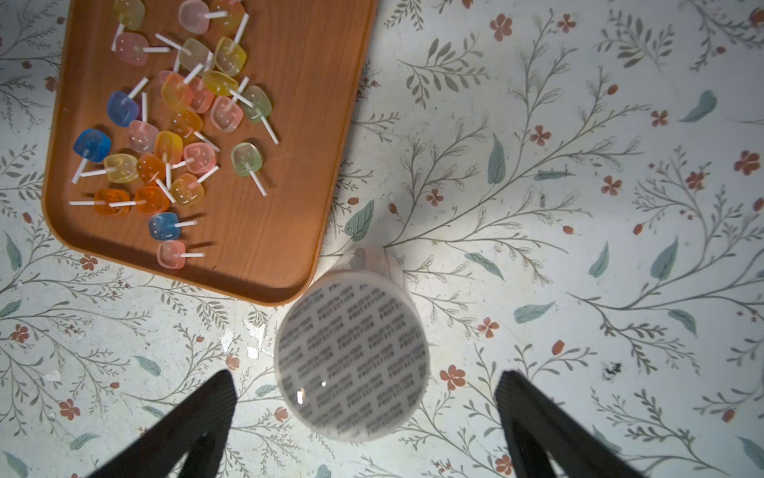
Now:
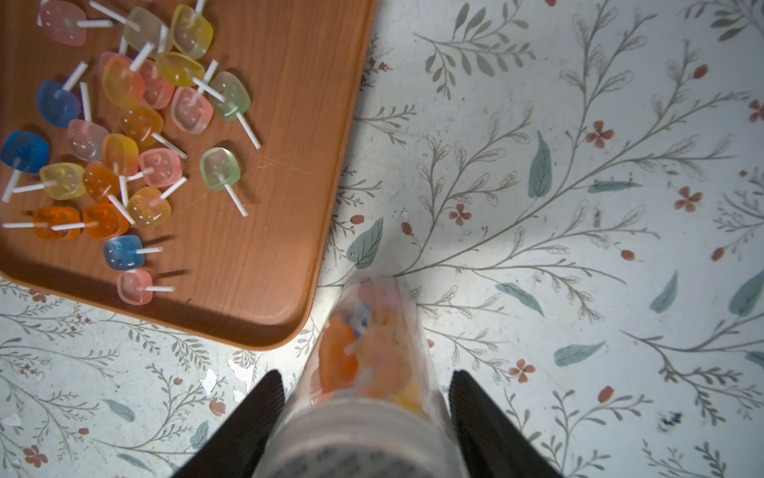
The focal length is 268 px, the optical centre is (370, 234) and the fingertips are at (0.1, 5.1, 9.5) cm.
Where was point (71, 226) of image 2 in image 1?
[124, 204]
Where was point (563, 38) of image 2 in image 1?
[509, 64]
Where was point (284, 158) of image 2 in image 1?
[296, 152]
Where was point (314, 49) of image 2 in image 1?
[322, 70]
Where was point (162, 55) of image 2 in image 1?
[207, 73]
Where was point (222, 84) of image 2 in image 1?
[251, 94]
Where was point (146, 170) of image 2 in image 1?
[188, 160]
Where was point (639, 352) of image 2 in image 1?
[582, 311]
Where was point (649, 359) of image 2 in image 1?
[591, 316]
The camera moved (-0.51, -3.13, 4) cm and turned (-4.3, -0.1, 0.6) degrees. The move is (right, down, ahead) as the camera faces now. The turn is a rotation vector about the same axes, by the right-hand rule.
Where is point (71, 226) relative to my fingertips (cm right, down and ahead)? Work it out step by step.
Match in image 1: (124, 204)
Lens distortion: small
Without the rotation = (124, 204) rotated by (4.3, 0.1, -0.6) degrees = (122, 186)
Shift in x = 122 − 71 = 51 px
Pixels from centre = 122 − 370 = -248 px
Depth = (focal length × move right − pixels from centre × move ahead) ÷ shift = (268 × (-0.51) − (-248) × 4) ÷ 51 = (-136.68 − (-992)) ÷ 51 = 855.32 ÷ 51 = 16.8 cm
Right of the camera = (x − centre x) × depth ÷ focal length = (71 − 370) × 16.8 ÷ 268 = -18.7 cm
Down from the camera = (y − centre y) × depth ÷ focal length = (226 − 234) × 16.8 ÷ 268 = -0.5 cm
Offset = (right, down, depth) − fingertips = (-18.7, -0.5, 16.8) − (0.1, 5.1, 9.5) = (-18.8, -5.6, 7.3) cm
If I closed now, would that point be between the fingertips? no
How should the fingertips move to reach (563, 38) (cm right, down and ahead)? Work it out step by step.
Match in image 1: (509, 64)
Lens distortion: small
Without the rotation = (509, 64) rotated by (4.3, 0.1, -0.6) degrees = (515, 33)
Shift in x = 515 − 563 = -48 px
Pixels from centre = 515 − 370 = 145 px
Depth = (focal length × move right − pixels from centre × move ahead) ÷ shift = (268 × (-0.51) − 145 × 4) ÷ (-48) = (-136.68 − 580) ÷ (-48) = -716.68 ÷ (-48) = 14.9 cm
Right of the camera ≈ 10.8 cm
Down from the camera ≈ -10.2 cm
Offset = (right, down, depth) − fingertips = (10.8, -10.2, 14.9) − (0.1, 5.1, 9.5) = (10.7, -15.3, 5.4) cm
If I closed now, would that point be between the fingertips? no
